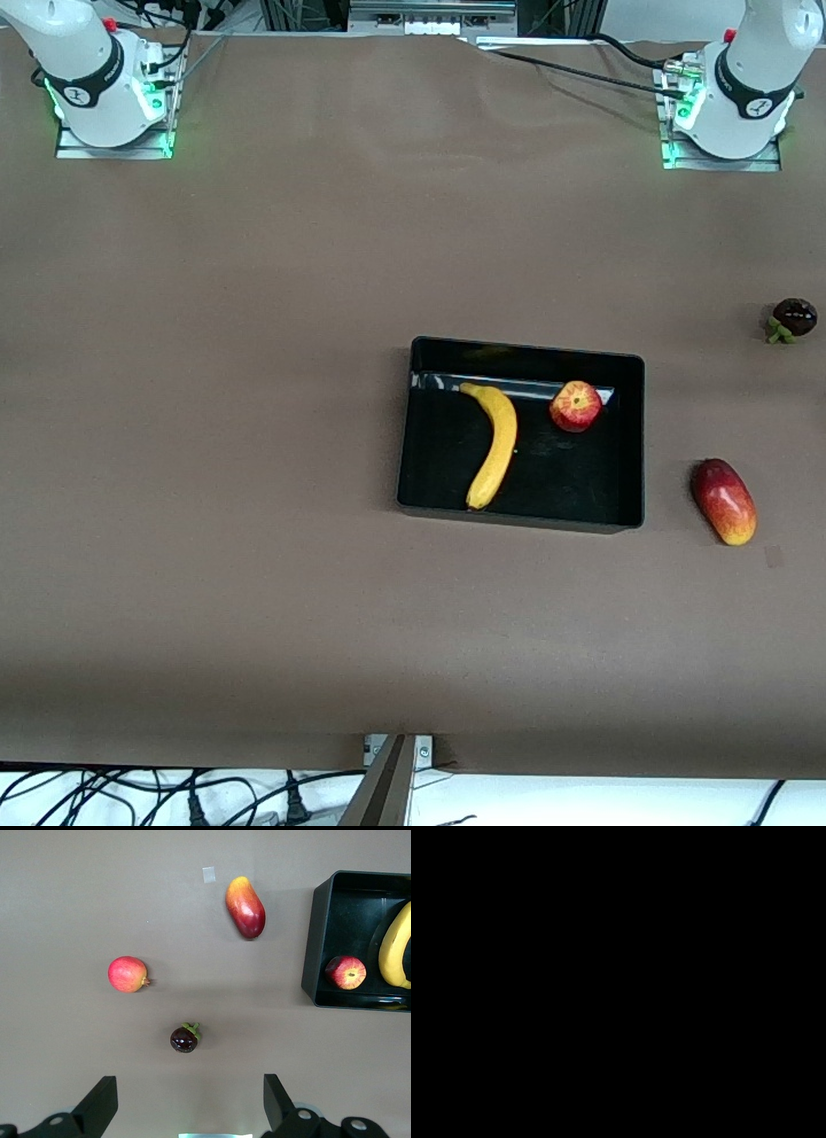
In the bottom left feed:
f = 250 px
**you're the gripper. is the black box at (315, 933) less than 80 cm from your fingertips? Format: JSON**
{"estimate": true}

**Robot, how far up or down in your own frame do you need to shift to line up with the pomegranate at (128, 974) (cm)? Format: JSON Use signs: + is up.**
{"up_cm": 5.8}

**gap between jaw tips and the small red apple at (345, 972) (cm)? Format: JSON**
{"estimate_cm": 43.9}

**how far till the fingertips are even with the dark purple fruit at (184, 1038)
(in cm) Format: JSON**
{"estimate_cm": 37.3}

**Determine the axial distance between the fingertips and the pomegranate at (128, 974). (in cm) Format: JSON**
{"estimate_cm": 34.0}

